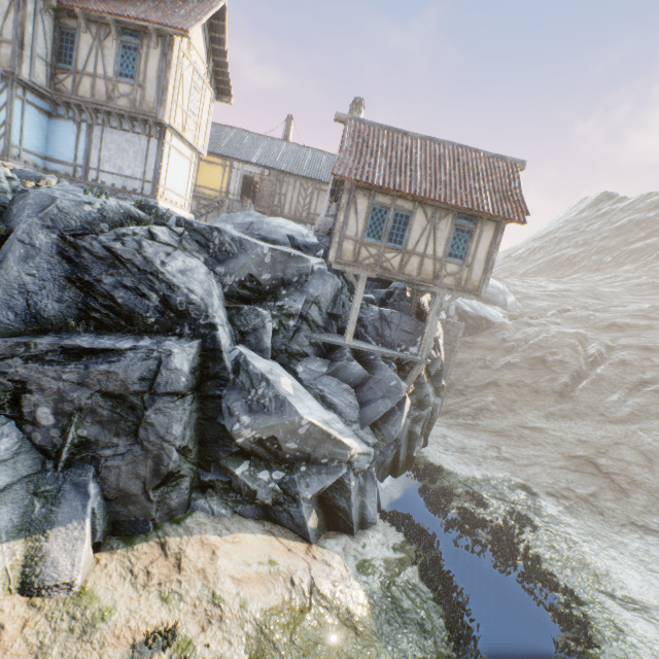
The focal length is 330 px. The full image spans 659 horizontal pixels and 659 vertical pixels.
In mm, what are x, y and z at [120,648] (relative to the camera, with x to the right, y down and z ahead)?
(-3733, 5705, 5898)

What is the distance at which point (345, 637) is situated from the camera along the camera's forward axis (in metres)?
7.84

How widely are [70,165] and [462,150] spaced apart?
16667 millimetres

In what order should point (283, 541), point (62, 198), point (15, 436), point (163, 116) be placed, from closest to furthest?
point (15, 436) → point (62, 198) → point (283, 541) → point (163, 116)

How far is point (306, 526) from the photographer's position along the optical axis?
10.3m

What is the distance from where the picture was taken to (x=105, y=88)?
1294 centimetres

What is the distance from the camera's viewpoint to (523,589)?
38.1 feet

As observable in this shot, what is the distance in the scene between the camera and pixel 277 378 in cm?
1038

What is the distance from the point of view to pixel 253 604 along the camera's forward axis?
7484 millimetres

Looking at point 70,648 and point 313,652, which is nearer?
point 70,648

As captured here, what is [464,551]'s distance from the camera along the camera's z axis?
1300cm

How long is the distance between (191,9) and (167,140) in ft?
16.6

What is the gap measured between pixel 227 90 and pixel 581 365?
34016 millimetres

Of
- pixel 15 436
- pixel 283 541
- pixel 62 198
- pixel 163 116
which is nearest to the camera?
pixel 15 436

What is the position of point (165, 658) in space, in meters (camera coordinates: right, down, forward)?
(-3.00, 6.01, 6.02)

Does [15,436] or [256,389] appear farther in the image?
[256,389]

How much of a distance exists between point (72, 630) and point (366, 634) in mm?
6313

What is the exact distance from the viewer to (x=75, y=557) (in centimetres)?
661

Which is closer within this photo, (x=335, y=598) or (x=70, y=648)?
(x=70, y=648)

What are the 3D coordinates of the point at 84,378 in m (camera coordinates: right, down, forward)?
(-5.50, 1.10, 7.41)

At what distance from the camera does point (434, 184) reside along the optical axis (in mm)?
12617

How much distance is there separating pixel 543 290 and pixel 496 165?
50.9 meters

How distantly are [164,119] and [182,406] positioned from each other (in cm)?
1162
